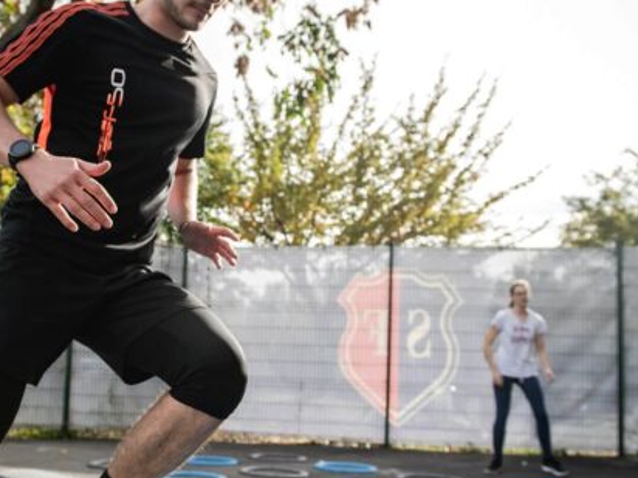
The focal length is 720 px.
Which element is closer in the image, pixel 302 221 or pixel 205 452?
pixel 205 452

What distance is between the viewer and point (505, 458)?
938cm

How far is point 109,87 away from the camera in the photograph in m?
2.13

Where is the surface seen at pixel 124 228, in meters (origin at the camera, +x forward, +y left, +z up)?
(2.20, 0.61, 0.03)

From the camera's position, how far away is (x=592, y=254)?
10.2m

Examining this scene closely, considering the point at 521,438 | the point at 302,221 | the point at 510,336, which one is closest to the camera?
the point at 510,336

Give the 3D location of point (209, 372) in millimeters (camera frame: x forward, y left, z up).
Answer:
(2031, 315, -385)

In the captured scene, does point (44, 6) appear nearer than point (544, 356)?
No

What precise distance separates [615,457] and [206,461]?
545 cm

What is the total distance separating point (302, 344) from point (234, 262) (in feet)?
24.7

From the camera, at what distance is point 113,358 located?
2.16 metres

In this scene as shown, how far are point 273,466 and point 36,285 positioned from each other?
6.40 meters

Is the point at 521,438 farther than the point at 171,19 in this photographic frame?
Yes

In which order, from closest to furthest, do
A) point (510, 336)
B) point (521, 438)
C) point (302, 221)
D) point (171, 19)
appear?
point (171, 19), point (510, 336), point (521, 438), point (302, 221)

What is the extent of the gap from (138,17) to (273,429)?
841 centimetres

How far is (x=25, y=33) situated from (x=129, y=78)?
32 centimetres

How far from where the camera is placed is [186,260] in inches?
421

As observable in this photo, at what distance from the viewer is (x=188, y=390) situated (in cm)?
203

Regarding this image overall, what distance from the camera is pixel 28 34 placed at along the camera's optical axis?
2056mm

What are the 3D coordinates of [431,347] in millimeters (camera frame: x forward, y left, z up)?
(9922, -1522, -1489)

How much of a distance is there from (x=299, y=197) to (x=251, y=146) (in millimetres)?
2225

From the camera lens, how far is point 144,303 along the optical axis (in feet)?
7.10

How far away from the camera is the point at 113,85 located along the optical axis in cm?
214
